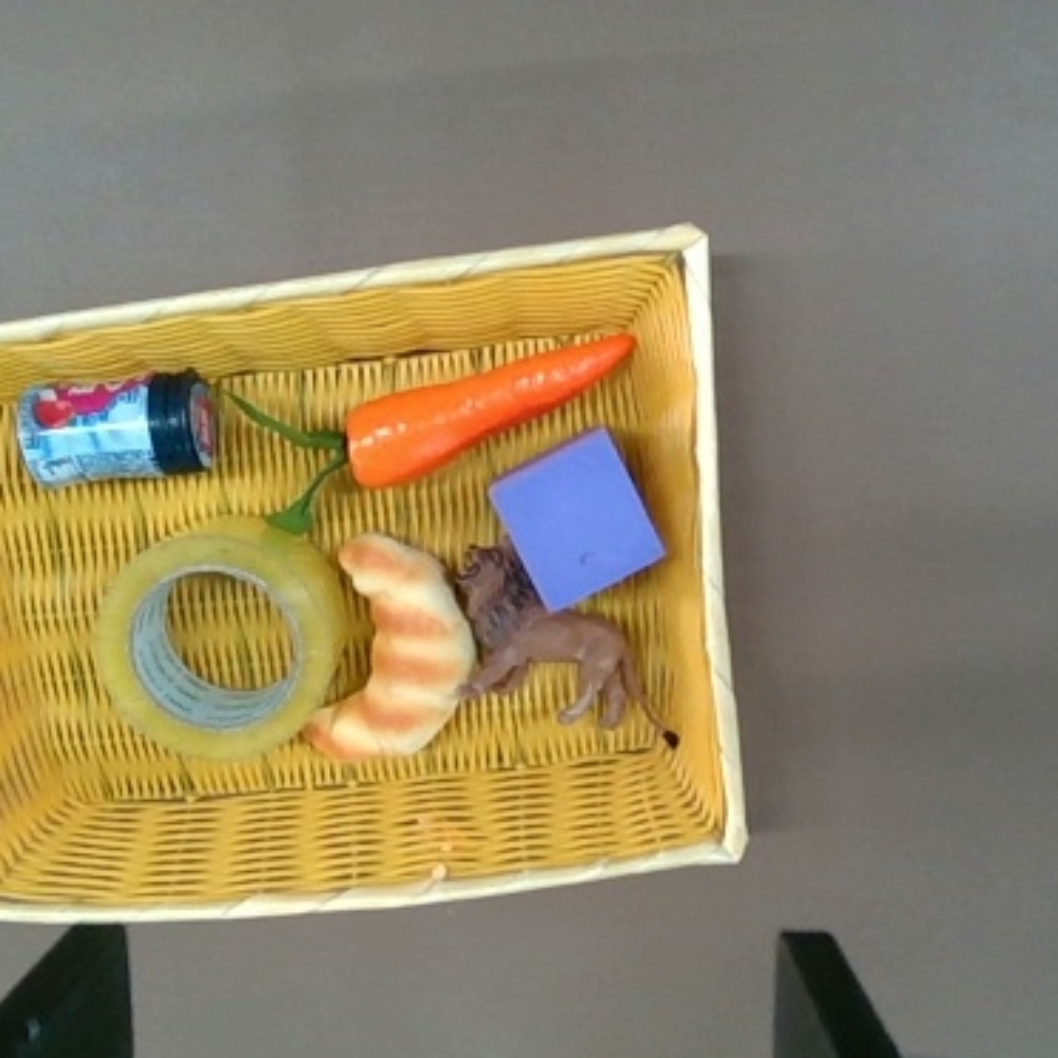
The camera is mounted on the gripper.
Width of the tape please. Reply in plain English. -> The tape has a width of 11.0cm.
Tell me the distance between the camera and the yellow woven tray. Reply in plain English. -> In camera coordinates, the yellow woven tray has a depth of 58.1cm.
